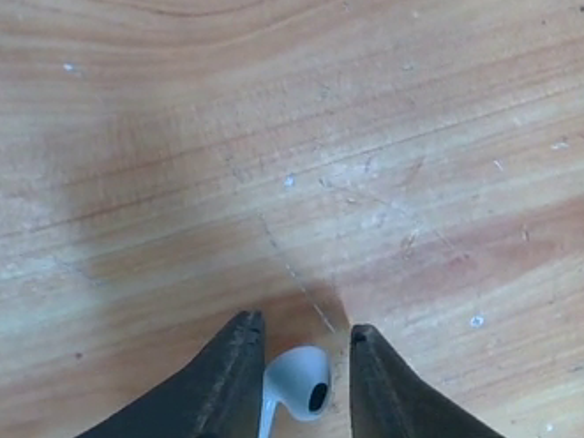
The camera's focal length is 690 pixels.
Q1. Current distance from fingertips to the white earbud?
A1. 1.0 cm

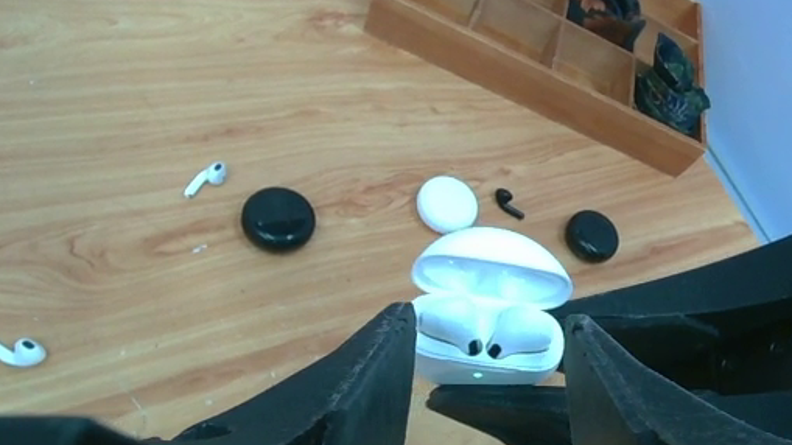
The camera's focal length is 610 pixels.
Q2. Current distance from fingertips to the white charging case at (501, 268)?
A) 1.0 cm B) 2.8 cm C) 0.6 cm D) 1.7 cm
A2. B

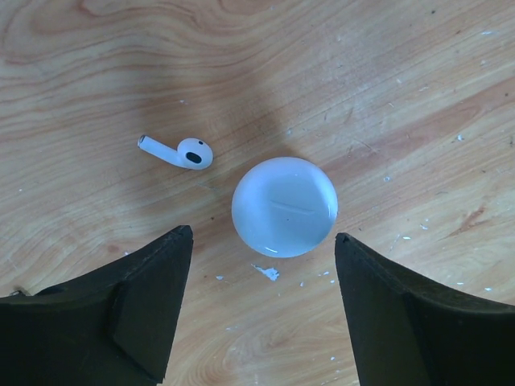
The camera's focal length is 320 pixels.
Q3. Current distance from fingertips to the white earbud?
A) 7.8 cm B) 4.9 cm C) 12.5 cm D) 20.0 cm
A3. B

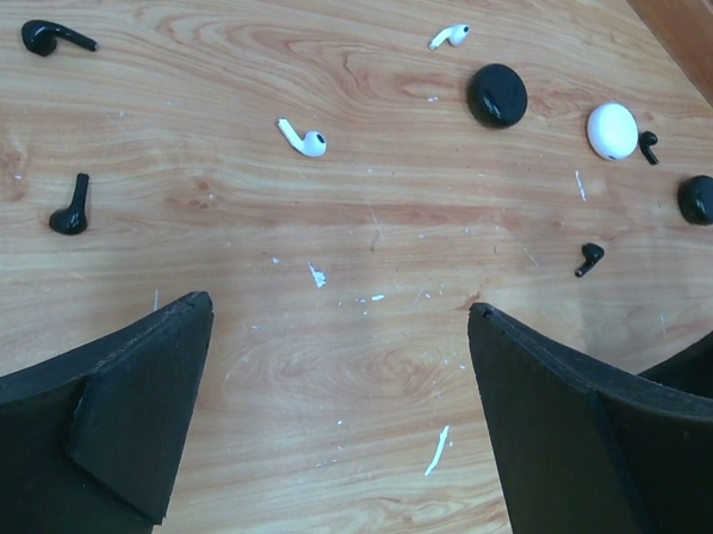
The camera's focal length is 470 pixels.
Q4. Current distance from fingertips to the white earbud at (311, 146)?
A) 3.1 cm B) 9.1 cm C) 5.3 cm D) 15.6 cm
A4. D

